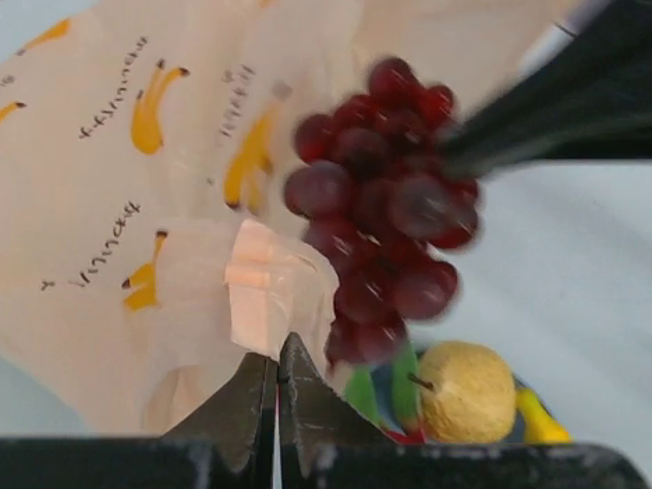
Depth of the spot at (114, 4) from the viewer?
Approximately 0.414m.
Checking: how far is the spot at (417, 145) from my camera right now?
Maybe 0.210m.
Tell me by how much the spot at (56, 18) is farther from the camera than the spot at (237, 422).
The spot at (56, 18) is farther by 0.373m.
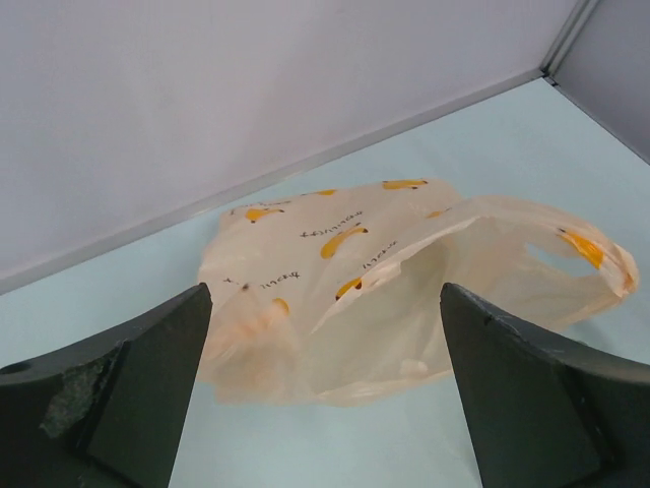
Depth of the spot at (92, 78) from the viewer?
Approximately 0.385m.
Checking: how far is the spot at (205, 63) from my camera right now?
Maybe 0.433m.
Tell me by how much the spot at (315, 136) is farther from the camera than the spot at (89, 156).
The spot at (315, 136) is farther by 0.178m.
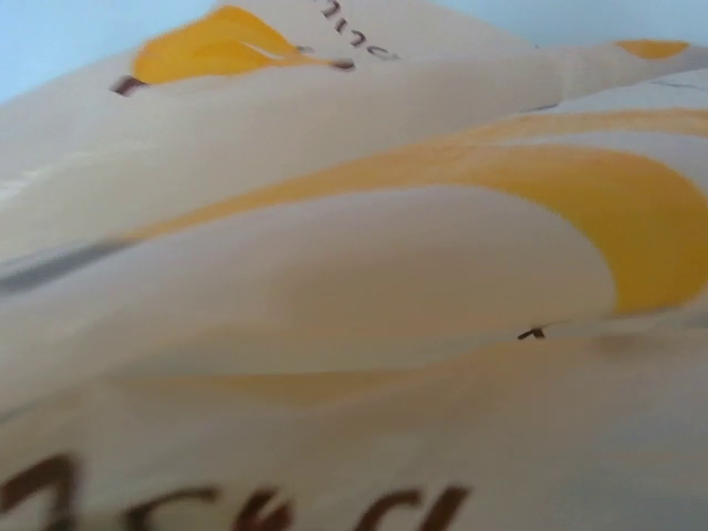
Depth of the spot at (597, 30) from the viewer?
Approximately 0.176m.
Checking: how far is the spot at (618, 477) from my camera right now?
Maybe 0.070m.
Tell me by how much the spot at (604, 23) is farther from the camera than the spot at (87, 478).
The spot at (604, 23) is farther by 0.103m.
